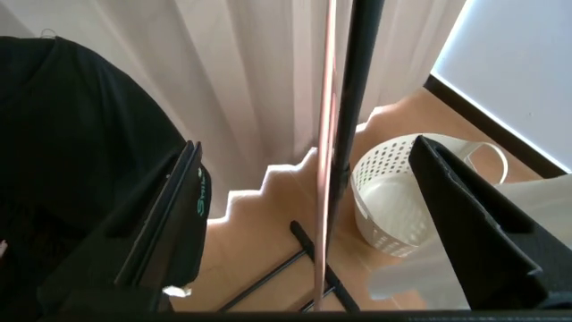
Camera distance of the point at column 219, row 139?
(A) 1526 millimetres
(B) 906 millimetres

(B)

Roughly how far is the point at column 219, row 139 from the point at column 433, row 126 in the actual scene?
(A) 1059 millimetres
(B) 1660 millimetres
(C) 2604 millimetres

(A)

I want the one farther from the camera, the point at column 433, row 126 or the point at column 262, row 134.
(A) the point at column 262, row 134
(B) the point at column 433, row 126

(B)

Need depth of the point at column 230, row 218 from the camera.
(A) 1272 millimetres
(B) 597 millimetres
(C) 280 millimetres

(A)

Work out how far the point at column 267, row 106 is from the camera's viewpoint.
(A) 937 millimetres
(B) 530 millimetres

(A)

